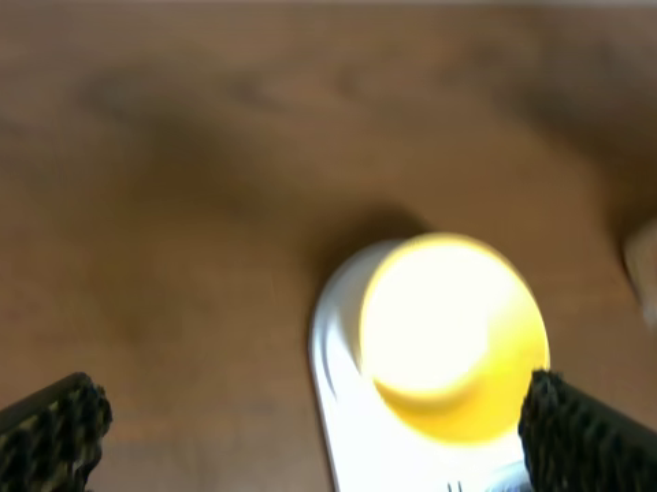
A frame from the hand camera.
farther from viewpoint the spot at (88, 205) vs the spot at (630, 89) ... the spot at (630, 89)
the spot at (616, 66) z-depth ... 0.52 metres
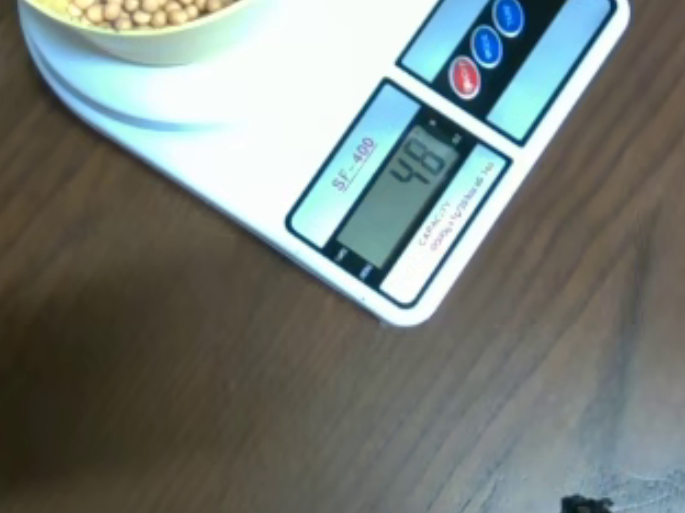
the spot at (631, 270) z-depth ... 0.28 metres
